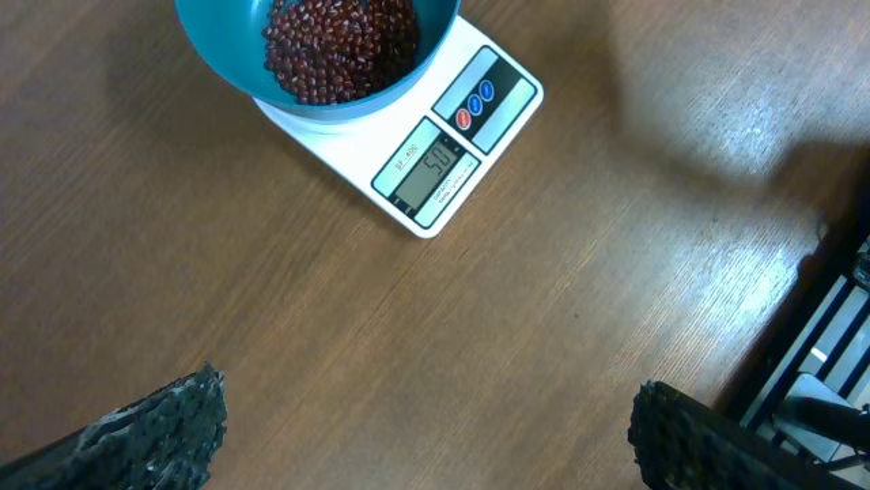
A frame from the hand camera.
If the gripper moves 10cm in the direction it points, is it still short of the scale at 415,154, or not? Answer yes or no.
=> Yes
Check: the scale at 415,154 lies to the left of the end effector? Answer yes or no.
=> Yes
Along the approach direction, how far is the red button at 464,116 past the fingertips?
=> 27.2cm
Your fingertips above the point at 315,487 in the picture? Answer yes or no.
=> Yes
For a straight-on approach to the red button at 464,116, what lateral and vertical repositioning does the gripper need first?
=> 2.2cm right, 1.3cm up
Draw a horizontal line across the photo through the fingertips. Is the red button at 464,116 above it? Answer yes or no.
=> Yes
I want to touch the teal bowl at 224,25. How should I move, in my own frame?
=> 13.6cm left, 7.6cm up, 24.5cm forward
